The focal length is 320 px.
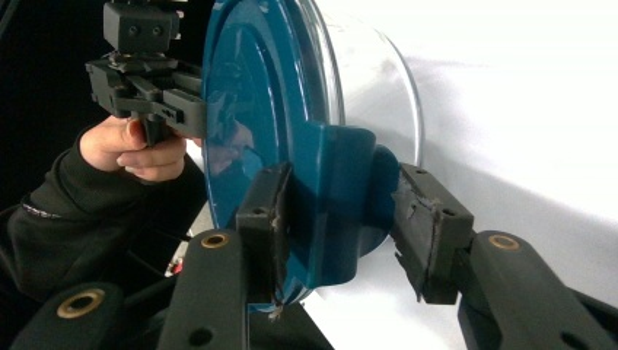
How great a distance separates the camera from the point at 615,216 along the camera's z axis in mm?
109

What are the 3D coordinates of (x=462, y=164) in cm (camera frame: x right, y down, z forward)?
(7.6, -0.5, 15.5)

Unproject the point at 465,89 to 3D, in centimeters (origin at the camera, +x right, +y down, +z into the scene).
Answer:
(8.4, -4.6, 16.9)

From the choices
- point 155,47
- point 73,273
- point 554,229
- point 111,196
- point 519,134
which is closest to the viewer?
point 554,229

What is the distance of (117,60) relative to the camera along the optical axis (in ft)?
0.746

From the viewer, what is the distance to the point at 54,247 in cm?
35.0

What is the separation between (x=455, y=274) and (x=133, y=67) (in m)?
0.246

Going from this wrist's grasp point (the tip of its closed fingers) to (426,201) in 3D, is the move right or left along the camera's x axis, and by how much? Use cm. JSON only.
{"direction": "right", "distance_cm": 2.0}

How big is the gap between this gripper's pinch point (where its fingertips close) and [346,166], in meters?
0.026

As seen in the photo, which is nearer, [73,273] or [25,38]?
[73,273]

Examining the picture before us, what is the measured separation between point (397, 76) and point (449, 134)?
0.064 m

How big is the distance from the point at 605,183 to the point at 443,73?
98 mm

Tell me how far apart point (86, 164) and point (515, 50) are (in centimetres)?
34.3

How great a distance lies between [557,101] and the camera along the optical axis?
0.443 ft

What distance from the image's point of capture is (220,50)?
0.181 metres

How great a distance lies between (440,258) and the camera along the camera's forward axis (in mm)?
73

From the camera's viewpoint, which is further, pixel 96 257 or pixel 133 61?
pixel 96 257

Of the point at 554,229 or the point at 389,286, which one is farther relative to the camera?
the point at 389,286

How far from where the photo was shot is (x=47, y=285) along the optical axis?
0.364m

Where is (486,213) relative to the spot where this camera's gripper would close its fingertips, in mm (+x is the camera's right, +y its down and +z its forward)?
(70, 11, 27)

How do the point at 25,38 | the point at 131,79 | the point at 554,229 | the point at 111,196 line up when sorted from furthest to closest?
the point at 25,38 → the point at 111,196 → the point at 131,79 → the point at 554,229

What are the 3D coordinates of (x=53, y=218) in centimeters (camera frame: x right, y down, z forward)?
(-26.6, 4.5, 32.7)

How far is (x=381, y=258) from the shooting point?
0.168 m

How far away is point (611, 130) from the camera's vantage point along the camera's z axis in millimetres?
118

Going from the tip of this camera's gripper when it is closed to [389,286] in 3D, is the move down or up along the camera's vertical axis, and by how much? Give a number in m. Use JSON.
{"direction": "down", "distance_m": 0.050}

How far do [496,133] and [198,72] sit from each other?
0.711 ft

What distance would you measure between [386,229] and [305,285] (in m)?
0.031
